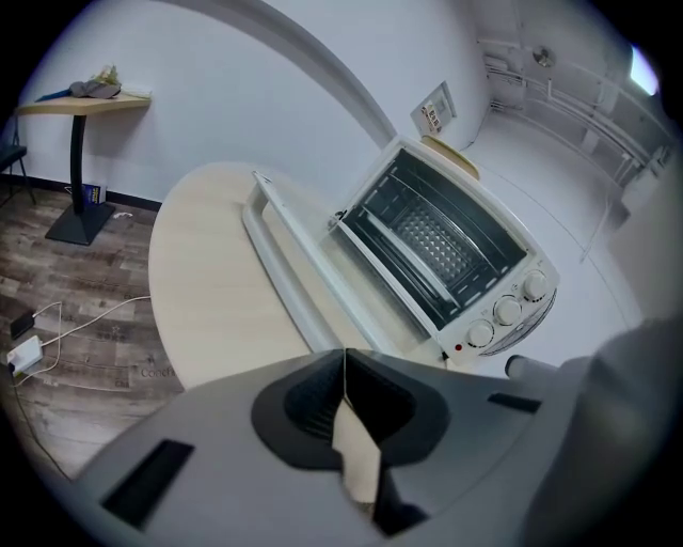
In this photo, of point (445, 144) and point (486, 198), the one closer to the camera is point (486, 198).
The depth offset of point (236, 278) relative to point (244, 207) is -5.9cm.
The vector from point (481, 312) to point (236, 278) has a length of 33.7cm.
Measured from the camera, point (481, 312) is 21.5cm away.
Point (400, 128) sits 101.0cm from the camera.
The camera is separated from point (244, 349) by 8.7cm.
